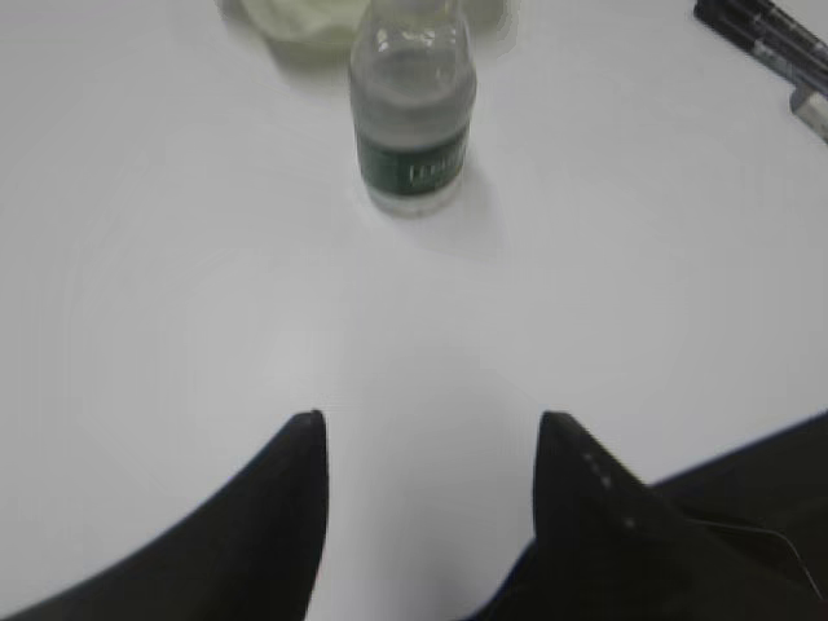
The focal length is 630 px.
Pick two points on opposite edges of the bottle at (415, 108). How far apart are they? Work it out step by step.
Actual size: about 5.4 cm
Opposite edges: (352, 108), (471, 108)
Size in the image = 471 - 352 = 119 px
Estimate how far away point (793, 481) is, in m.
0.32
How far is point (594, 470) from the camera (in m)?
0.09
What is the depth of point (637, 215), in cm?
37.1
